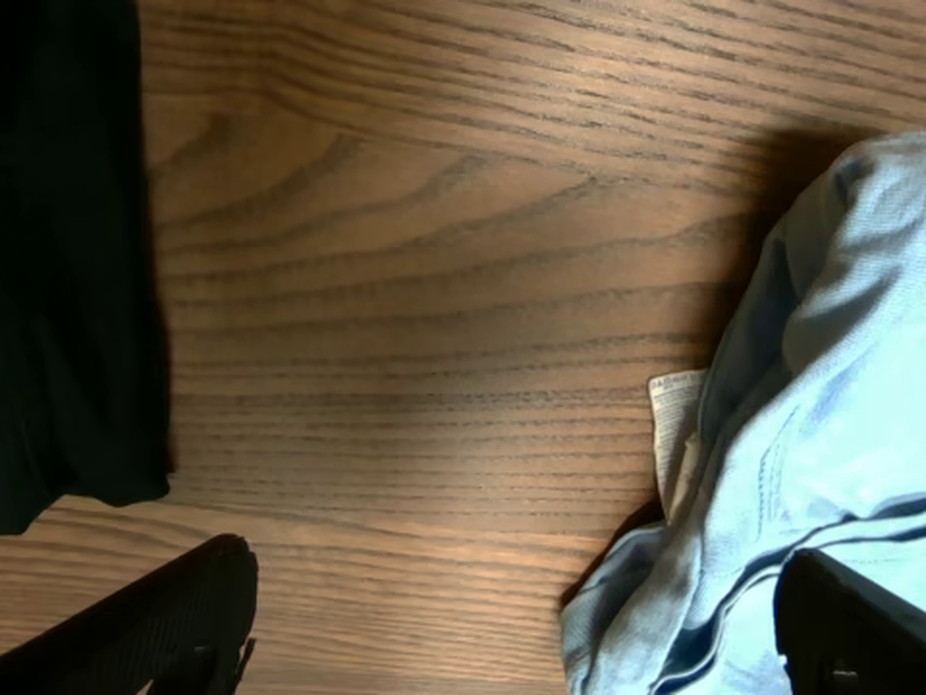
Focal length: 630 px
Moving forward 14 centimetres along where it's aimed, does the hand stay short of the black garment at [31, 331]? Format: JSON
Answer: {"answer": false}
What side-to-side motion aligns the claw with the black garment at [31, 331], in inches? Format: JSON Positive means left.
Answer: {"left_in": 4.5}
